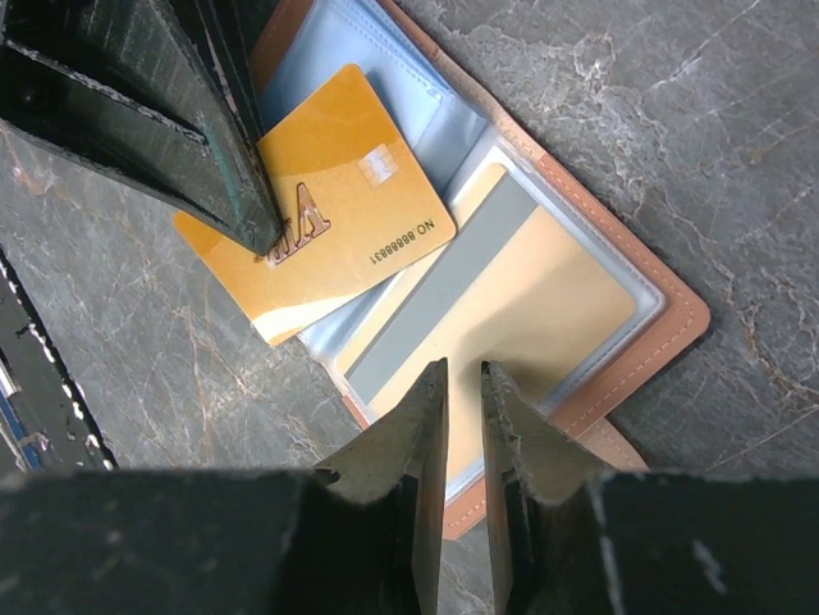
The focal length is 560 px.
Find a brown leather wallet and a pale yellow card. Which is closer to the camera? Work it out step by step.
Brown leather wallet: pixel (681, 323), depth ~ 13.4 cm
Pale yellow card: pixel (369, 223), depth ~ 16.0 cm
Comparison: 13.4 < 16.0
Answer: brown leather wallet
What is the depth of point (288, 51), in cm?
16.4
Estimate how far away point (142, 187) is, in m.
0.161
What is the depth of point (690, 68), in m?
0.128
